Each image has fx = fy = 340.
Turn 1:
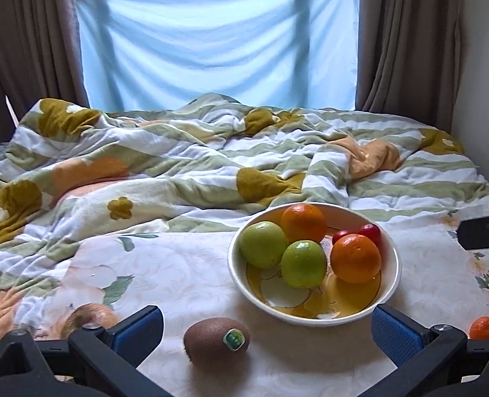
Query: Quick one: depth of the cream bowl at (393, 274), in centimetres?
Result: About 34.7 centimeters
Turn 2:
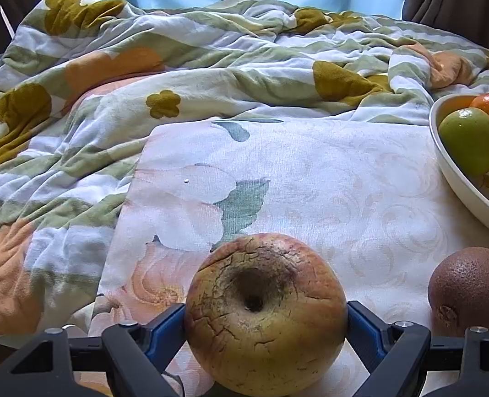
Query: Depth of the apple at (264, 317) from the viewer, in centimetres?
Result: About 11.5 centimeters
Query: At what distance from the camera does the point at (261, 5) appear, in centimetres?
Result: About 99.1 centimeters
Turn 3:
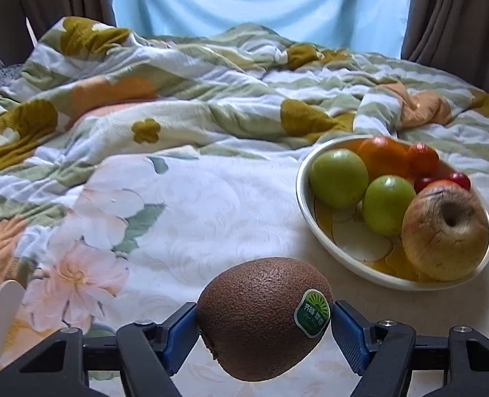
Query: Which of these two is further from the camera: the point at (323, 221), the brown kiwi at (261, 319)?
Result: The point at (323, 221)
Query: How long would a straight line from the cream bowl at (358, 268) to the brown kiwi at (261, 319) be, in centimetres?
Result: About 14.4 centimeters
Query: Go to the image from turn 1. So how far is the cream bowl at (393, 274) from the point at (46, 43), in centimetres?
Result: About 157.3 centimeters
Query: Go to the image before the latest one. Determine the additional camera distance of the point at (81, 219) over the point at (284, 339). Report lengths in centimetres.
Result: About 35.9 centimeters
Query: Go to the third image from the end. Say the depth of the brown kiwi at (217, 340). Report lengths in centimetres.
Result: About 28.4 centimeters
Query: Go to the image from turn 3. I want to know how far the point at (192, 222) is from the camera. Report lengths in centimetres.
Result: About 31.6 centimeters
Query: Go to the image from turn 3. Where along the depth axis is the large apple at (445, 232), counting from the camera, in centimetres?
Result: About 20.4 centimeters
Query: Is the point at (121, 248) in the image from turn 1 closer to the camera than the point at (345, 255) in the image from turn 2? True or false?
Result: False
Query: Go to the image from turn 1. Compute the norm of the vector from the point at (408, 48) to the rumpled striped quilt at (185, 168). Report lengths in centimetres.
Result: About 107.9 centimeters
